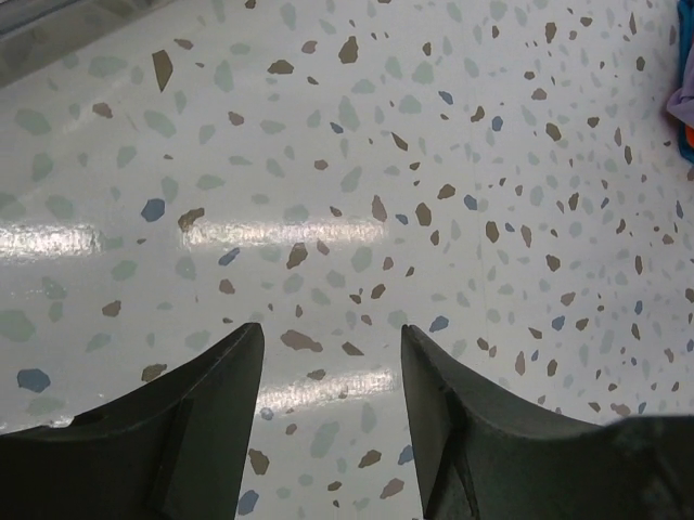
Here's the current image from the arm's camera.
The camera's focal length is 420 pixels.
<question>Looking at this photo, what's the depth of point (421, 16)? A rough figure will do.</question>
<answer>Approx. 35 cm.</answer>
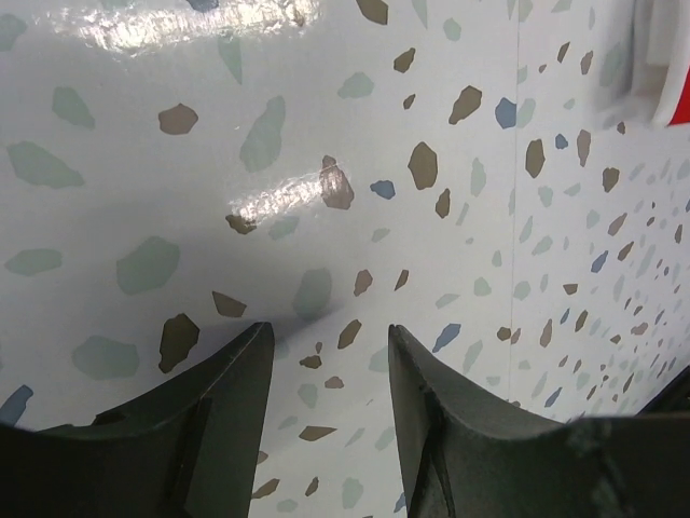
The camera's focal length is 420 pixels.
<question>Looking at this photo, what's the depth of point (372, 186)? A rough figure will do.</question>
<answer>Approx. 16 cm.</answer>
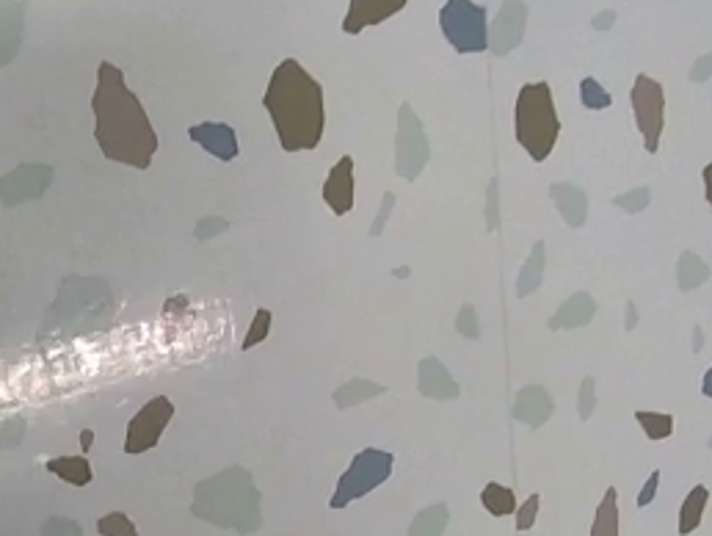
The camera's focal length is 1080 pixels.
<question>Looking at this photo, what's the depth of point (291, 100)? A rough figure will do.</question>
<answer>Approx. 23 cm.</answer>
